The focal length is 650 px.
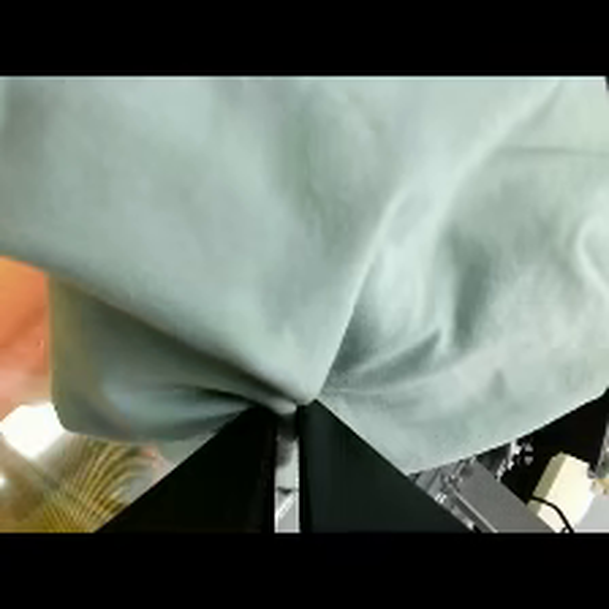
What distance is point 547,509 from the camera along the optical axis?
76.5cm

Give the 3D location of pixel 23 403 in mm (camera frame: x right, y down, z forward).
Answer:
(-71, 24, 179)

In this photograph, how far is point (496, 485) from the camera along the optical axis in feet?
1.576

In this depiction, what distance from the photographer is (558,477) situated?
790 mm

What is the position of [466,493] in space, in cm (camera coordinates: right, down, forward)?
(13.2, 13.0, 47.4)

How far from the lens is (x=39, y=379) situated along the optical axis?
0.179 m

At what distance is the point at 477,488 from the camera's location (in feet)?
1.566

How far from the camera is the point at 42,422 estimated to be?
0.184 meters

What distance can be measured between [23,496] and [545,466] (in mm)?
725

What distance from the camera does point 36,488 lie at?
0.189 metres

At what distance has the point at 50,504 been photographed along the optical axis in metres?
0.194

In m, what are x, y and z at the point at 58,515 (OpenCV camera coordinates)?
(-0.068, 0.060, 0.196)

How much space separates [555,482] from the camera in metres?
0.788
